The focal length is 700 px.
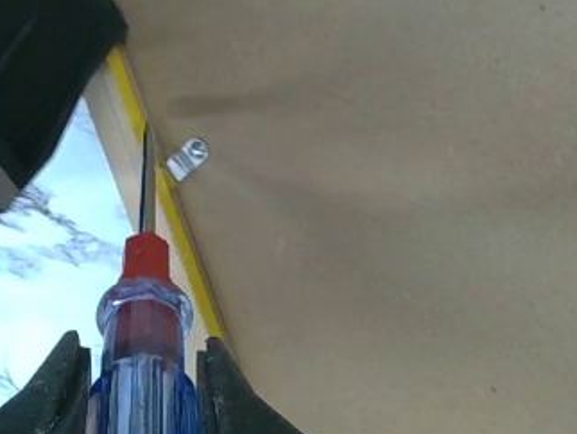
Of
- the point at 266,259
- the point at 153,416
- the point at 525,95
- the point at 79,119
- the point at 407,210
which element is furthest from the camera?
the point at 79,119

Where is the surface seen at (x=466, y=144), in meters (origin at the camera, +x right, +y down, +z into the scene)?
(0.046, -0.019, 0.193)

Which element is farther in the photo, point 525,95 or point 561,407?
point 561,407

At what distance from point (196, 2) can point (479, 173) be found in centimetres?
9.5

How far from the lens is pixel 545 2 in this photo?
176 mm

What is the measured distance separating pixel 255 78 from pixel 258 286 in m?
0.068

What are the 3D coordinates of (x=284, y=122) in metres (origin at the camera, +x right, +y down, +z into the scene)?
(-0.002, -0.028, 0.212)

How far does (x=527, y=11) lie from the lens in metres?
0.178

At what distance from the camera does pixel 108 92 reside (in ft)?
0.750

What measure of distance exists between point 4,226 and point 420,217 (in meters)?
0.179

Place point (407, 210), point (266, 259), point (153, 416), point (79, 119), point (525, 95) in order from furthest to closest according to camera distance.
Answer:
point (79, 119), point (266, 259), point (407, 210), point (525, 95), point (153, 416)

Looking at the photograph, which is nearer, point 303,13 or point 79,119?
point 303,13

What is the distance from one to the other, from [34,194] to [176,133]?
83 millimetres

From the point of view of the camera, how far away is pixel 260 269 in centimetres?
23.1

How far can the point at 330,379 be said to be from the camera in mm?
235

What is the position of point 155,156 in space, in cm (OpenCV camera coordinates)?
(-4.4, -2.0, 22.8)

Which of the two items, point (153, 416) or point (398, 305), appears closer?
point (153, 416)

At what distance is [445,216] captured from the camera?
202 mm

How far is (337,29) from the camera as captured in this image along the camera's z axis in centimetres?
19.7

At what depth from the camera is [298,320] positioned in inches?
9.12

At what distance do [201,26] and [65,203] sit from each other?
99 millimetres

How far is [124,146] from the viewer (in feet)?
0.767

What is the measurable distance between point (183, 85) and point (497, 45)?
9.2cm
